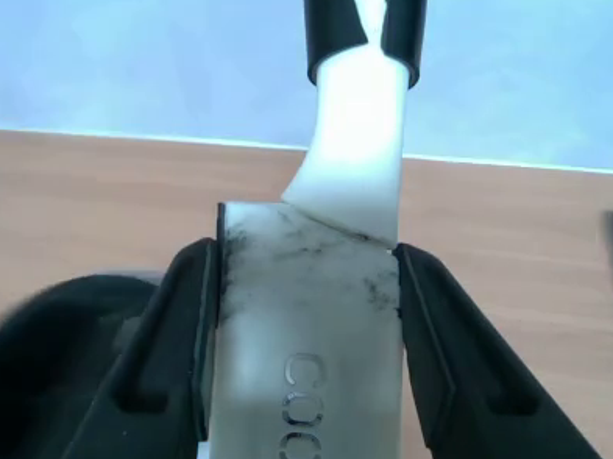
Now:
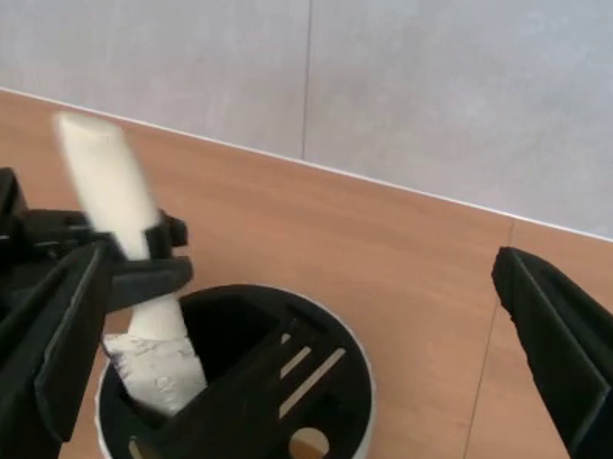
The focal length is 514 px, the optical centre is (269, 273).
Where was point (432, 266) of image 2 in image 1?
hidden
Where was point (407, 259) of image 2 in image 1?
hidden
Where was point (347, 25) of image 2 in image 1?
out of view
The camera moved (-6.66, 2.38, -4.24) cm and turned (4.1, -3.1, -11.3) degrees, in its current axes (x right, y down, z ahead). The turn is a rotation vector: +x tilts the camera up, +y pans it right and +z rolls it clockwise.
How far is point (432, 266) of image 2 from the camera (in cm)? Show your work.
Same point in image 1: hidden, so can't triangulate
Depth ≈ 63.8 cm
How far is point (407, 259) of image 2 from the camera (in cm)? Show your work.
Same point in image 1: hidden, so can't triangulate
Depth ≈ 64.7 cm
